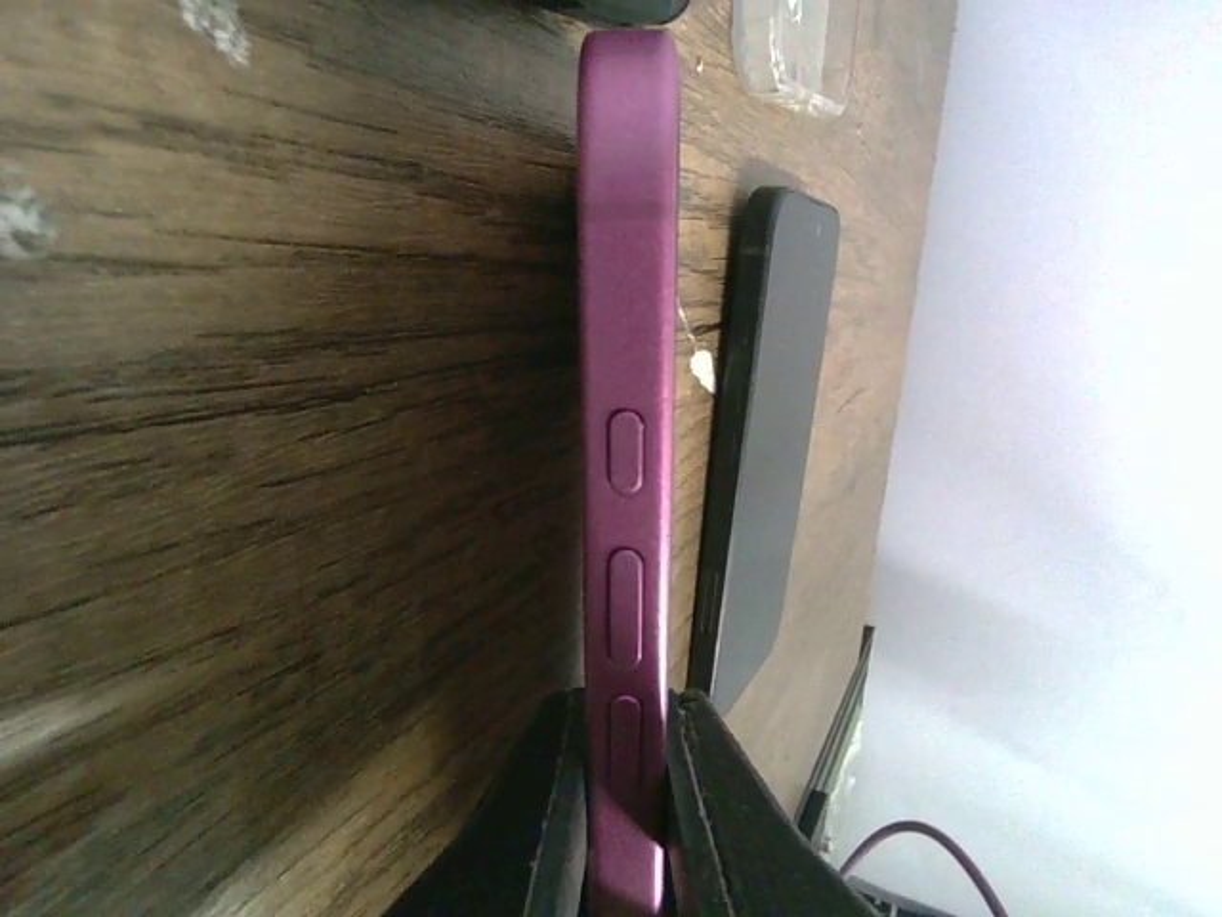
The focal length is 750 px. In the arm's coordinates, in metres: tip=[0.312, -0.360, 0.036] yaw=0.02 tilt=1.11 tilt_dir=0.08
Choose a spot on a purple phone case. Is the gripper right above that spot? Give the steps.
Purple phone case: pixel (631, 383)
Going straight down, the gripper lands at: (452, 680)
Offset right in the image ~ -0.004 m
Offset up in the image ~ 0.048 m
Image right, in the arm's axes = (cos(yaw), sin(yaw)) = (cos(0.02), sin(0.02)) = (1.000, 0.020)
Image up, in the arm's axes = (-sin(yaw), cos(yaw)) = (-0.020, 1.000)
Move = offset right * image right + offset up * image up = -0.004 * (1.000, 0.020) + 0.048 * (-0.020, 1.000) = (-0.005, 0.048) m
Goal = tip + move = (0.312, -0.360) + (-0.005, 0.048) = (0.307, -0.312) m
Length of the move = sqrt((-0.005)**2 + 0.048**2) = 0.048 m
Lined up (within 0.02 m)? 0.048 >= 0.02, so no
